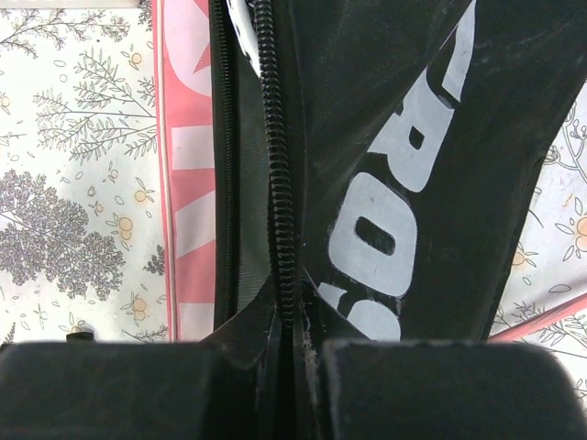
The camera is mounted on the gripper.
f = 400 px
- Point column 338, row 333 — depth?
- Depth: 84 millimeters.
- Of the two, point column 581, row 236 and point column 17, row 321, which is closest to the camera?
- Point column 581, row 236, it seems.
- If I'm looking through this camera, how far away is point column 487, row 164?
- Estimated at 228 millimeters.
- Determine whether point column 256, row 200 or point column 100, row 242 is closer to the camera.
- Point column 256, row 200 is the nearer one.
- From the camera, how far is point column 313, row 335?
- It's about 83 millimeters away.
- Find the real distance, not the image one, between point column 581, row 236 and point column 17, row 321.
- ~403 millimeters
